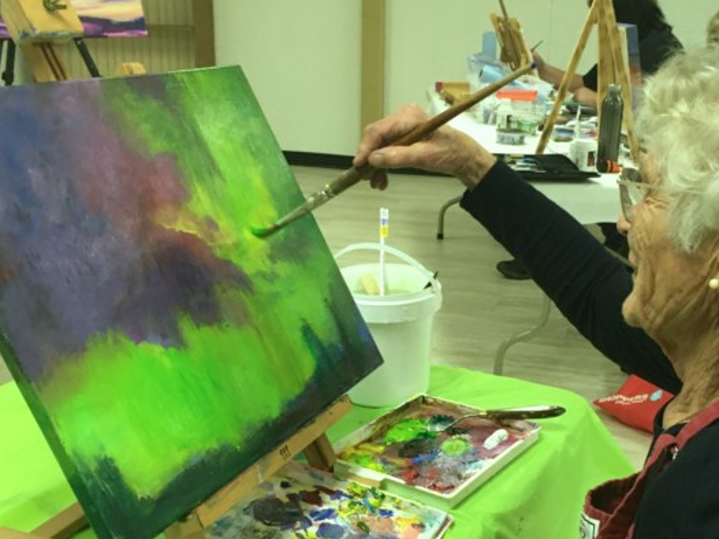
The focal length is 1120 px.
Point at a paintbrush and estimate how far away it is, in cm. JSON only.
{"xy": [371, 170], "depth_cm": 127.3}
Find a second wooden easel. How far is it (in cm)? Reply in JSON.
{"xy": [603, 63], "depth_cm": 249.8}
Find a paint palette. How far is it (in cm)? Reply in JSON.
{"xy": [331, 536], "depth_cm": 107.5}
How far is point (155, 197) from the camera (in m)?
1.067
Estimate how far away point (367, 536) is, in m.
1.079
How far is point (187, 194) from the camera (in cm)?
110.8
